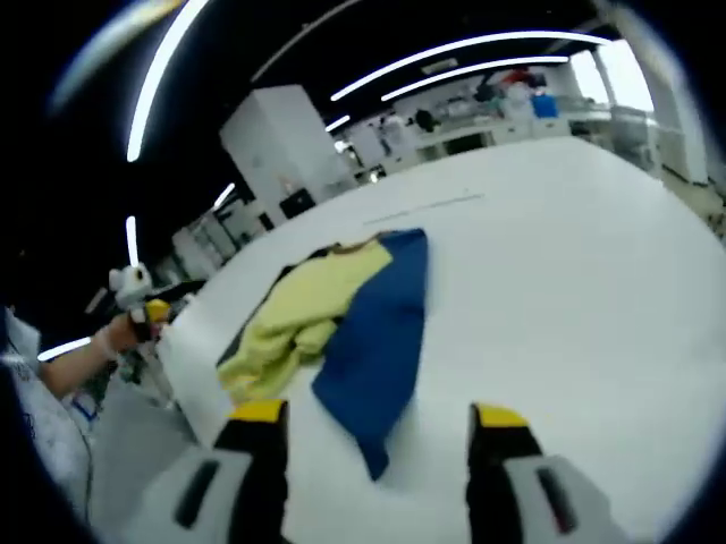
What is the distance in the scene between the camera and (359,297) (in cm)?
26.4

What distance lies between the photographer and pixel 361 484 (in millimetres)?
129

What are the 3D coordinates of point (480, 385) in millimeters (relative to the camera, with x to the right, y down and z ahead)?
(77, 68, 152)

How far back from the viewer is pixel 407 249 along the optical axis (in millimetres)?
346

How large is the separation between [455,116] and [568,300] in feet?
19.57

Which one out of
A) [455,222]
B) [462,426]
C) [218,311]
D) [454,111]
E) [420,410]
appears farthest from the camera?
[454,111]

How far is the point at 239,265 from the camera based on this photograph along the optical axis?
113.1 cm

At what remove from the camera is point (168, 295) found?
0.32m

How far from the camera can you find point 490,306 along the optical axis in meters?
0.20

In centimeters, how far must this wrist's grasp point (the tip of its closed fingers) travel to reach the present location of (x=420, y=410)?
5.2

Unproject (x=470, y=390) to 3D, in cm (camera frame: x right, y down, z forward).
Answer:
(7.0, 7.2, 15.4)

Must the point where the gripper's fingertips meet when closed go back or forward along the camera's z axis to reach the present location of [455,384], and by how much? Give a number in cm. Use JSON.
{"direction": "forward", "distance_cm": 3.6}

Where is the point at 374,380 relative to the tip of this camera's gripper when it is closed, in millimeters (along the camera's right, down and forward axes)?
(-11, 20, 67)

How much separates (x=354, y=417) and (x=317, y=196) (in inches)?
111.50

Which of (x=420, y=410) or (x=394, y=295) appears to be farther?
(x=394, y=295)

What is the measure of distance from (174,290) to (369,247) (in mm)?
386

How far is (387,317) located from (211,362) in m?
0.41

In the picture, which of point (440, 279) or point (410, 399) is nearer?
point (410, 399)

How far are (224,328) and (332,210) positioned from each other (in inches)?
26.34

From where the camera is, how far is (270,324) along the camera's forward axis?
271 mm

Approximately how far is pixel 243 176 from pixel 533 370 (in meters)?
3.56

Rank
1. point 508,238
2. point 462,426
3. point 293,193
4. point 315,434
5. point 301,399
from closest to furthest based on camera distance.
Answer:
point 462,426 < point 315,434 < point 301,399 < point 508,238 < point 293,193

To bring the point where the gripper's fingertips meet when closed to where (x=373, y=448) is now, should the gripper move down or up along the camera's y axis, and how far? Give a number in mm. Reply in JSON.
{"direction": "down", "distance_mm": 52}

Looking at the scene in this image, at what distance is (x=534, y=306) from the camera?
0.18 meters

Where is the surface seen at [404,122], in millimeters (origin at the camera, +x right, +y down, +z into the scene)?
(540, -3028, 3449)

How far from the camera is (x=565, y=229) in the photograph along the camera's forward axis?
0.739 feet

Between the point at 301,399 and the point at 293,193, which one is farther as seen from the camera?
the point at 293,193
